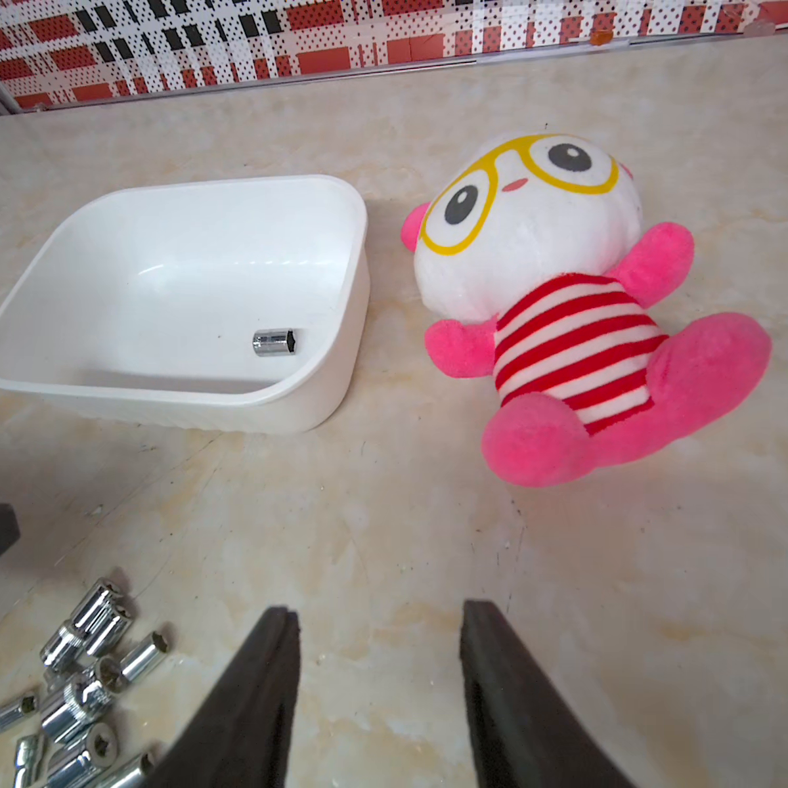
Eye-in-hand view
To centre the pink plush doll by extending the frame, which side should I extend, right or left?
Answer:
Right
Annotating this image, I draw a line starting at the pink plush doll and ending at the gripper. Does it head left or right?
Answer:
Left
